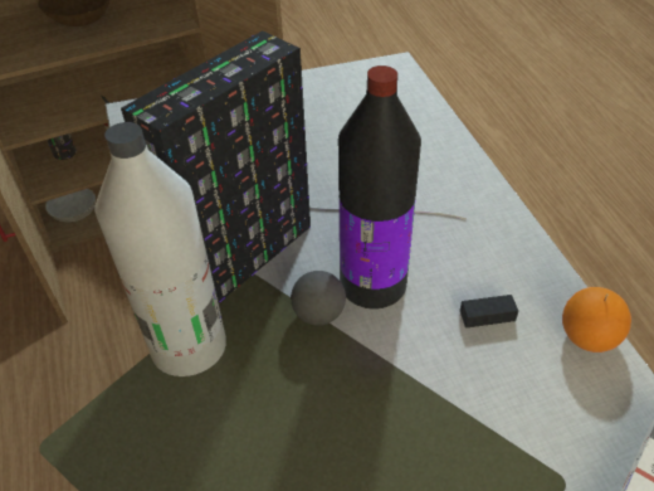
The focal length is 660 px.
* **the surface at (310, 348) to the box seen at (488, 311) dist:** 223 mm
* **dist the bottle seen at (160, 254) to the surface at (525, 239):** 516 mm
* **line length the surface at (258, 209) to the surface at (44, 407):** 1153 mm
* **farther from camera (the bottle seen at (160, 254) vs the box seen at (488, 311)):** The box
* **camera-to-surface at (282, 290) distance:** 860 mm
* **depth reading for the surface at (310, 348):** 796 mm
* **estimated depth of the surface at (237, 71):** 704 mm
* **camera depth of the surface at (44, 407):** 1690 mm
